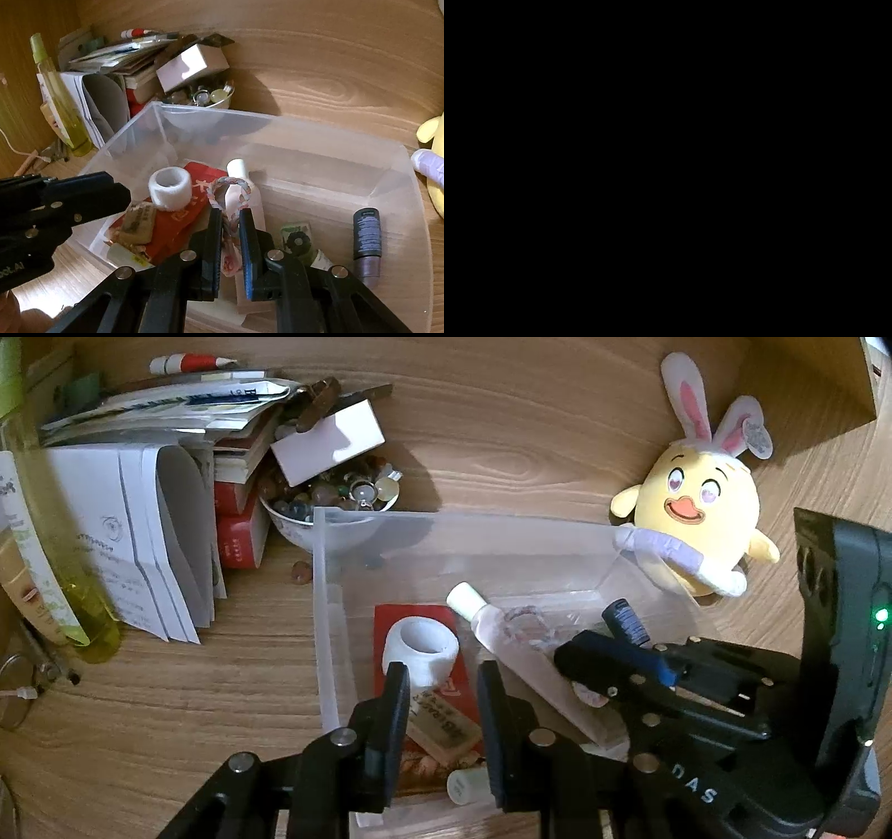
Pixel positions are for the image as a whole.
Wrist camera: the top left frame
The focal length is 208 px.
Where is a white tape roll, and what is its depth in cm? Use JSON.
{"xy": [169, 188], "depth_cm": 16.9}
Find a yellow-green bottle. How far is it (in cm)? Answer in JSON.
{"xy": [60, 98], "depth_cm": 22.2}
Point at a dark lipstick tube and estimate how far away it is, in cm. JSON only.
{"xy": [367, 233], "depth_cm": 13.3}
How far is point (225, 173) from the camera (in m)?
0.22
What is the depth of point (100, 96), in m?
0.21
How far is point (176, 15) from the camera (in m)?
0.25
